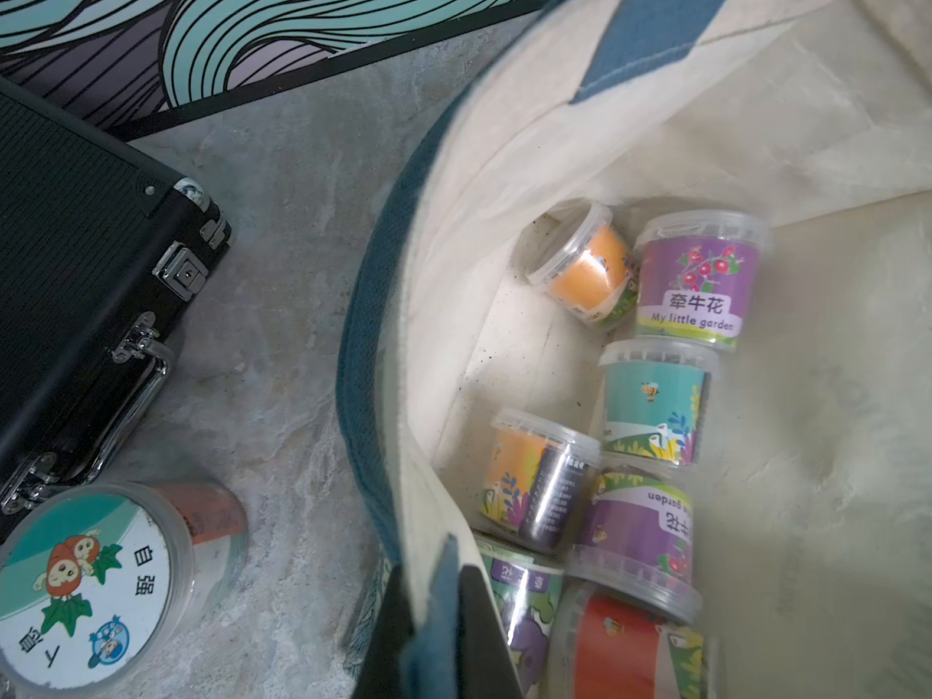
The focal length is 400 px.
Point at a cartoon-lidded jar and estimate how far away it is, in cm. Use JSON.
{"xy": [116, 564], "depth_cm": 17.8}
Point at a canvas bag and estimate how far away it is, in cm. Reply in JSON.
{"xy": [817, 112], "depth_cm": 15.5}
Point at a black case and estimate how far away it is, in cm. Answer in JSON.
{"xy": [49, 247], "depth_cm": 24.2}
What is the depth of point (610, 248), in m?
0.25
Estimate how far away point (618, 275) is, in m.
0.26
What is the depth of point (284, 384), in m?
0.29
